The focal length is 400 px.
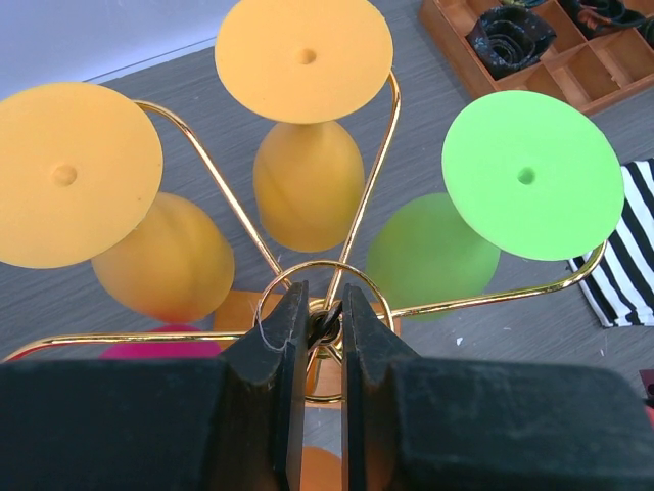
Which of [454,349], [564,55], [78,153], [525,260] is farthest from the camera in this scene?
[564,55]

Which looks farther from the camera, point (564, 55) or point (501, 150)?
point (564, 55)

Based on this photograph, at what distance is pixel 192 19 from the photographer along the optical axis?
0.544 m

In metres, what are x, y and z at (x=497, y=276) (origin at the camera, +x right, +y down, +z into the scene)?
(0.218, 0.037, 0.511)

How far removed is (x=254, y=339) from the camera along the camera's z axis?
0.092 meters

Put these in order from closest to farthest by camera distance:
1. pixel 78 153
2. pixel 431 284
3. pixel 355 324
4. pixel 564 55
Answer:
pixel 355 324
pixel 78 153
pixel 431 284
pixel 564 55

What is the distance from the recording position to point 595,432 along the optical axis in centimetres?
3.1

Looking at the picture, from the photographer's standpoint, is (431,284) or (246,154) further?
(246,154)

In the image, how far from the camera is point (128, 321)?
1.501 ft

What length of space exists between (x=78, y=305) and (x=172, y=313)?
0.921ft

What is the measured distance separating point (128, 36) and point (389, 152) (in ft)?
1.243

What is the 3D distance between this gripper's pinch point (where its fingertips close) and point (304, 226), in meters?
0.124

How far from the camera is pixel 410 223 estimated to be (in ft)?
0.788

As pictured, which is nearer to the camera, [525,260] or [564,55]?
[525,260]

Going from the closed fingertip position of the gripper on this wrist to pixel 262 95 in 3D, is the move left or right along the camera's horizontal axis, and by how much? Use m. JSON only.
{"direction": "left", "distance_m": 0.024}

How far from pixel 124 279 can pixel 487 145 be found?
7.55 inches

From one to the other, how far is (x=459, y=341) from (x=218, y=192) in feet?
1.153

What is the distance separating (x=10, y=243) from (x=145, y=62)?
0.510 m

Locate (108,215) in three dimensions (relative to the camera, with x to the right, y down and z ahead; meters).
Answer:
(-0.075, -0.011, 0.137)

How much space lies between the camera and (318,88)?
163 millimetres

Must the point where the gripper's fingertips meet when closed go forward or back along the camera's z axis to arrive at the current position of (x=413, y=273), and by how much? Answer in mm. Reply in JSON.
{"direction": "forward", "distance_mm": 92}

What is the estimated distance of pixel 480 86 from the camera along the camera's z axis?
0.551 m

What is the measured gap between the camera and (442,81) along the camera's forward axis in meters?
0.584

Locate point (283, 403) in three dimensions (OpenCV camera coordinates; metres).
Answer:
(-0.008, 0.028, 0.072)

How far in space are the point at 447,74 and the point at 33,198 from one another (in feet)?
1.910

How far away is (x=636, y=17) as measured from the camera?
561 millimetres

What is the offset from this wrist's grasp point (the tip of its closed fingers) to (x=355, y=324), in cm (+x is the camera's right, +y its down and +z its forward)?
(0.9, 0.3, -4.7)
